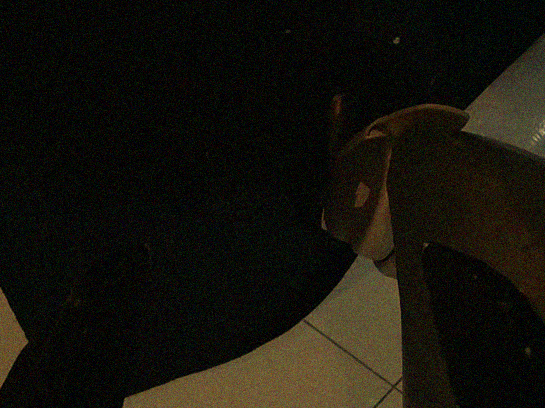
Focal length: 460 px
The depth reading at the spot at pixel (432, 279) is 0.108 meters.
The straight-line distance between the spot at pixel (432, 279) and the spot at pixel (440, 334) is 0.012 meters.
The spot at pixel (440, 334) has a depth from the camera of 0.104 meters.
